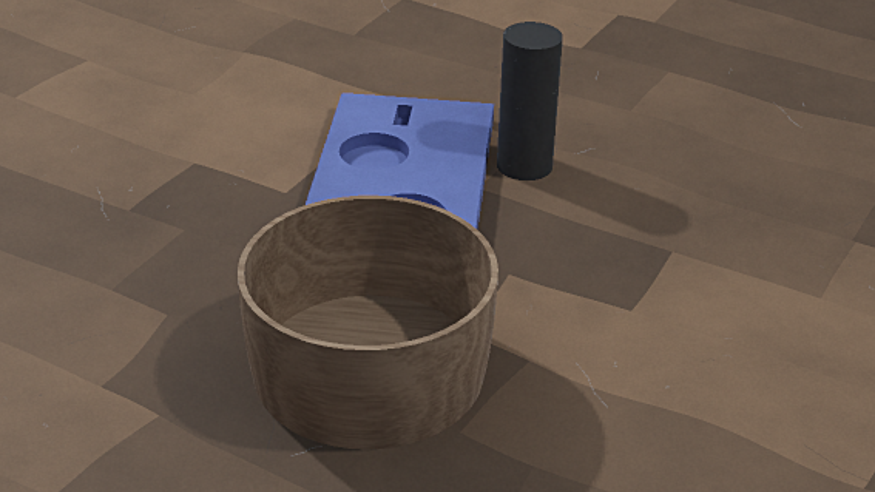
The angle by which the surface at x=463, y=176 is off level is 0 degrees.
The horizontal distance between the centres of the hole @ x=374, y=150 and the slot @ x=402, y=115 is 3.2 cm.
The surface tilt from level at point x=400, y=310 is 0 degrees.
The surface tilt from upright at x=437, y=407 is 6 degrees.
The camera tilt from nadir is 54 degrees.
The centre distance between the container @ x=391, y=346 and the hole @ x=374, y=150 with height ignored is 13.1 cm.
